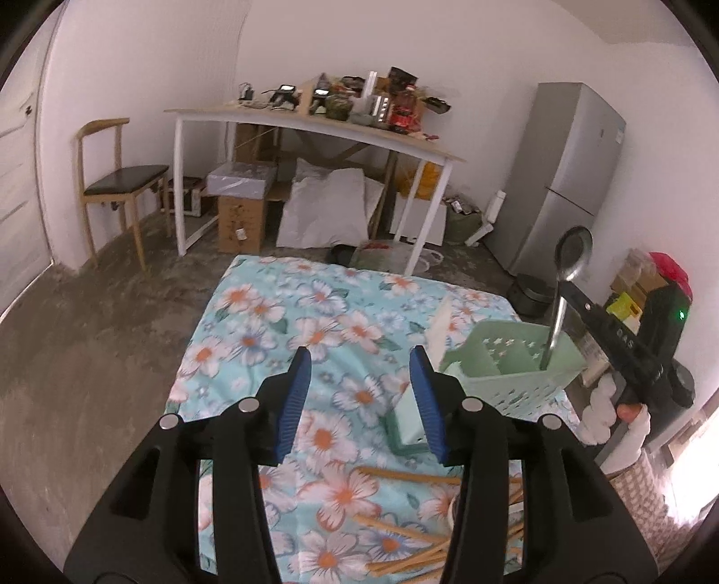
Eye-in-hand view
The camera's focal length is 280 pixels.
Question: Give me the depth of the surface at (x=365, y=389). Use a full sentence.
Answer: The surface at (x=365, y=389) is at a depth of 29cm.

Question: Give me the depth of the surface at (x=266, y=294). Use a full sentence.
Answer: The surface at (x=266, y=294) is at a depth of 39cm.

Question: Give me the depth of the surface at (x=533, y=177). Use a full sentence.
Answer: The surface at (x=533, y=177) is at a depth of 168cm.

Question: Give me the depth of the surface at (x=346, y=260). Use a full sentence.
Answer: The surface at (x=346, y=260) is at a depth of 146cm.

Question: Give me the depth of the surface at (x=226, y=114). Use a full sentence.
Answer: The surface at (x=226, y=114) is at a depth of 81cm.

Question: Give me the depth of the surface at (x=447, y=249). Use a full sentence.
Answer: The surface at (x=447, y=249) is at a depth of 200cm.

